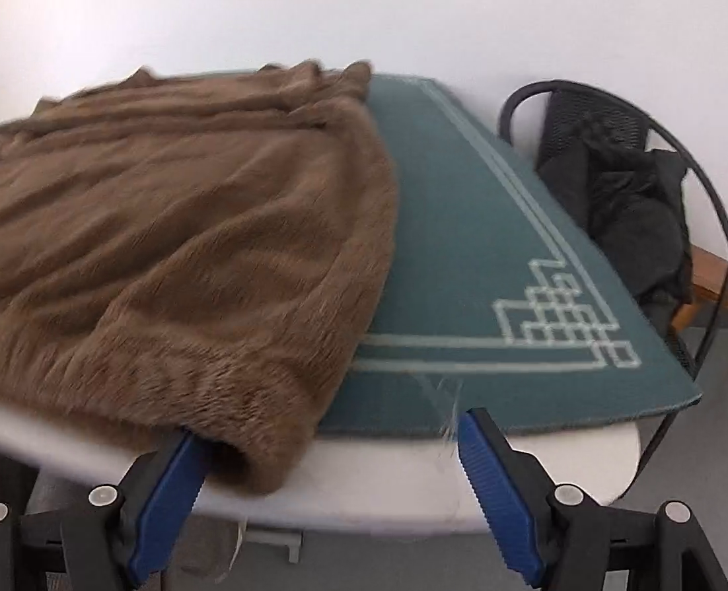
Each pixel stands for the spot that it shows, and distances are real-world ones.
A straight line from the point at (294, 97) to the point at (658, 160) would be 705 millimetres long.
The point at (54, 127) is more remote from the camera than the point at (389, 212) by 136 millimetres.
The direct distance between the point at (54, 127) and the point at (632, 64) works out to 1044 millimetres.
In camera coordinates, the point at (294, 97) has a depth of 363 millimetres.
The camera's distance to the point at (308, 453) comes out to 129 millimetres.
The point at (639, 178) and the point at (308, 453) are 807 millimetres apart.
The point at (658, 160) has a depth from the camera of 621 millimetres.
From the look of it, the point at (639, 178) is 641 millimetres from the camera.
